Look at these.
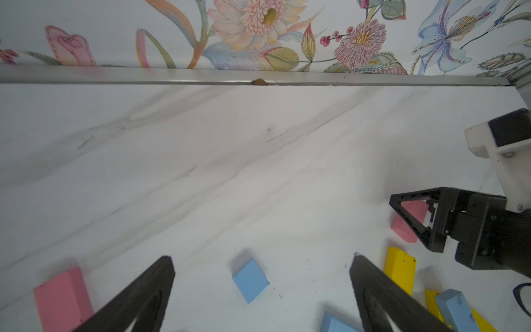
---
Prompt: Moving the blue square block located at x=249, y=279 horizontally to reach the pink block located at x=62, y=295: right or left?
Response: left

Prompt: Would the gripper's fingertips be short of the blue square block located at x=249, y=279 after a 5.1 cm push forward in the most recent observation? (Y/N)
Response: Y

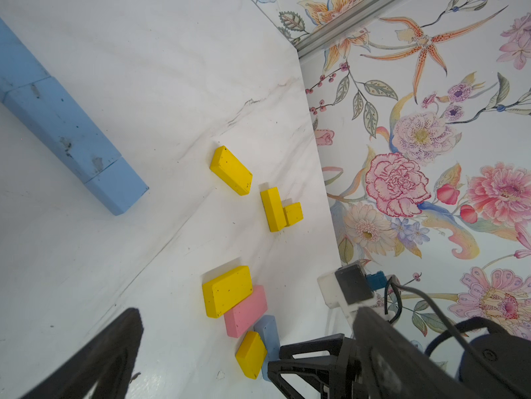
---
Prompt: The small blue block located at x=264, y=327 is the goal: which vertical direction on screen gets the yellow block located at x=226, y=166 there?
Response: down

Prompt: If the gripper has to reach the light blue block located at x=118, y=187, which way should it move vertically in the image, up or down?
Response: up

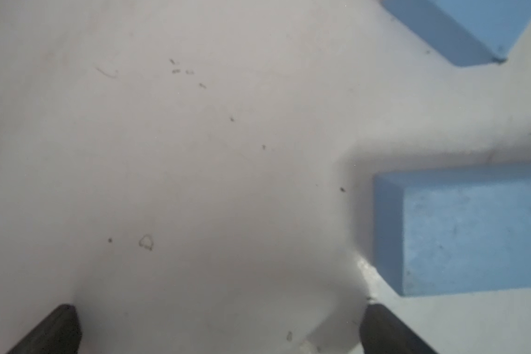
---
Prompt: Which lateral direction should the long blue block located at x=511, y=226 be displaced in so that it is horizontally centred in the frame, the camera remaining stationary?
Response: left

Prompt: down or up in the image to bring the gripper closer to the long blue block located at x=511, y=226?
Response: up

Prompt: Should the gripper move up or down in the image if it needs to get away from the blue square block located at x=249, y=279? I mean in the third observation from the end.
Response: up

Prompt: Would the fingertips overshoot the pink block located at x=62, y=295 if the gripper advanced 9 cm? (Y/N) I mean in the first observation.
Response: Y

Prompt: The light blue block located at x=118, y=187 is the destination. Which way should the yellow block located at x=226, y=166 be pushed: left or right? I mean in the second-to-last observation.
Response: left

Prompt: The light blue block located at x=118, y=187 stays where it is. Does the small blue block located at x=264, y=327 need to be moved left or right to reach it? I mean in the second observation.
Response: left

